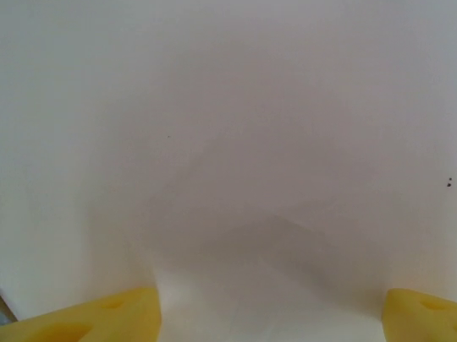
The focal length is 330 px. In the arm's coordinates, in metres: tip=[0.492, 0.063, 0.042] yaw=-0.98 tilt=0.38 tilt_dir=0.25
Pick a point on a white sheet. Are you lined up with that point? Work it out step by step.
White sheet: pixel (271, 146)
Going straight down, the gripper lands at: (270, 303)
Gap right in the image ~ 0.000 m
Gap up in the image ~ 0.043 m
Image right, in the arm's axes = (cos(yaw), sin(yaw)) = (cos(-0.98), sin(-0.98)) = (0.557, -0.830)
Image up, in the arm's axes = (-sin(yaw), cos(yaw)) = (0.830, 0.557)
Move = gap right * image right + gap up * image up = 0.000 * (0.557, -0.830) + 0.043 * (0.830, 0.557) = (0.036, 0.024) m
Goal = tip + move = (0.492, 0.063) + (0.036, 0.024) = (0.528, 0.087) m
Length of the move = sqrt(0.036**2 + 0.024**2) = 0.043 m
Lined up (within 0.02 m)? 0.043 >= 0.02, so no
